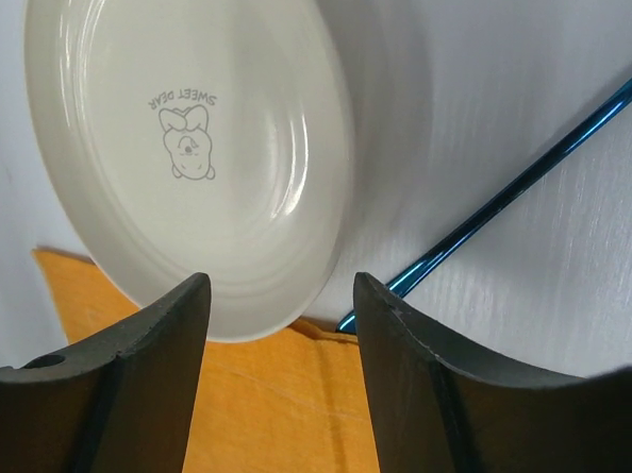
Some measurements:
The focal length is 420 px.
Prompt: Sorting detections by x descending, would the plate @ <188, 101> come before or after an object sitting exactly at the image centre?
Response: after

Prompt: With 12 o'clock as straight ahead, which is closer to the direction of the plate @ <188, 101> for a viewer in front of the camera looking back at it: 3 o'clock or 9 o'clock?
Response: 3 o'clock

